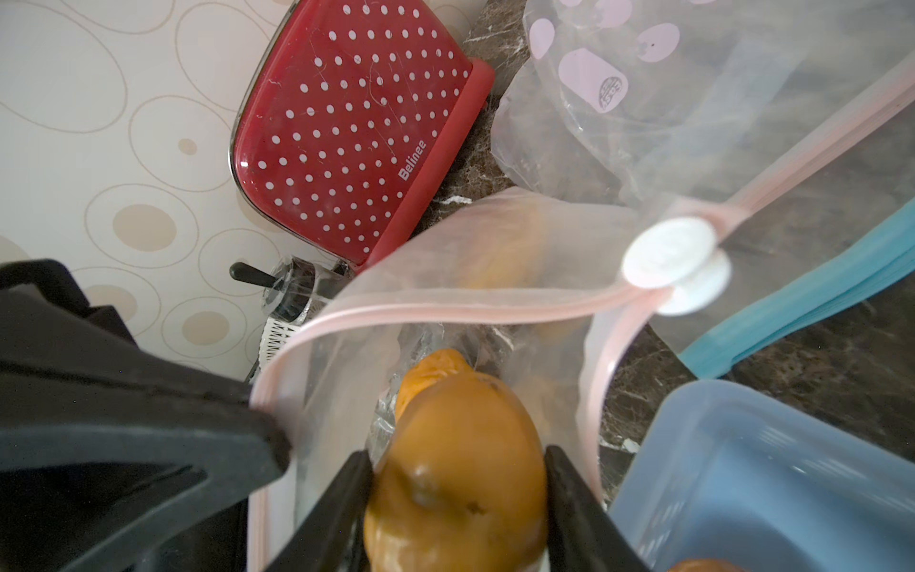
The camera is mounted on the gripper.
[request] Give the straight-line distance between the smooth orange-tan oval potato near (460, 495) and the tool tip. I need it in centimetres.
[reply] 2.6 centimetres
